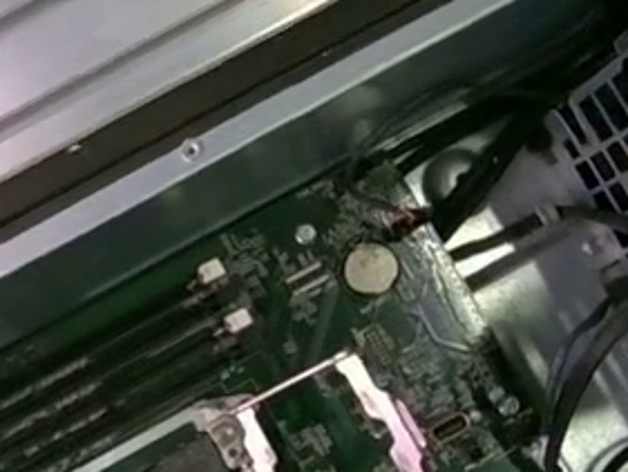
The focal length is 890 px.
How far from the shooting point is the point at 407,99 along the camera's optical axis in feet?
1.010

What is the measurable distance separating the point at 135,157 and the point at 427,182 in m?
0.201

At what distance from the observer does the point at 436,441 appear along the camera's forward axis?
1.107 feet

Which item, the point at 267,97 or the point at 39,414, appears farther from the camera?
the point at 39,414

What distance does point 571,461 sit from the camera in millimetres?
358

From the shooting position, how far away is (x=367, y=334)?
0.343 m

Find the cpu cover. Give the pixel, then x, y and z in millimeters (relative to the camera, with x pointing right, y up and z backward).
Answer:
[392,437], at (29, -76, -337)

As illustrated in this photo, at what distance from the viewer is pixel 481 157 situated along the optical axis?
37.1cm

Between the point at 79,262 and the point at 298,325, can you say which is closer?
the point at 79,262

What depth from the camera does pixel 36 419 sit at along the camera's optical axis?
1.045 ft

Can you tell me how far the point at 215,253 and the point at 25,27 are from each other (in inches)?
5.09

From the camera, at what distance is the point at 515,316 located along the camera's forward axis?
367 mm

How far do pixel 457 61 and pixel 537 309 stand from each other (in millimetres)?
119

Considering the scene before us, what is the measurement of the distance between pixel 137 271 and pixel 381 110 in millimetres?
107

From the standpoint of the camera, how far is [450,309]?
34.9 centimetres

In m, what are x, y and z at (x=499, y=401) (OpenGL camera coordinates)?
(0.069, -0.063, -0.345)

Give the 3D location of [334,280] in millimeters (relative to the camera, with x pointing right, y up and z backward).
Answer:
(7, -18, -345)

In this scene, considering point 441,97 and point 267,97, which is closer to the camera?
point 267,97
